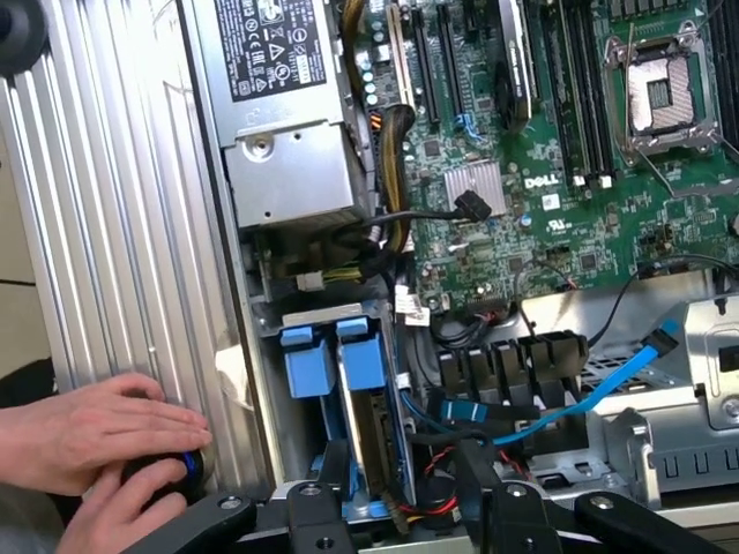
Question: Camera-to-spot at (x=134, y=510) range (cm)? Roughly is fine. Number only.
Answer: 36

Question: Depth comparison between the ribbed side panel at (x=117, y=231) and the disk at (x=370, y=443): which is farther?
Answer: ribbed side panel

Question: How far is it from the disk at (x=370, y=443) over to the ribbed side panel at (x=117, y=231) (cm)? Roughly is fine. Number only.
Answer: 32

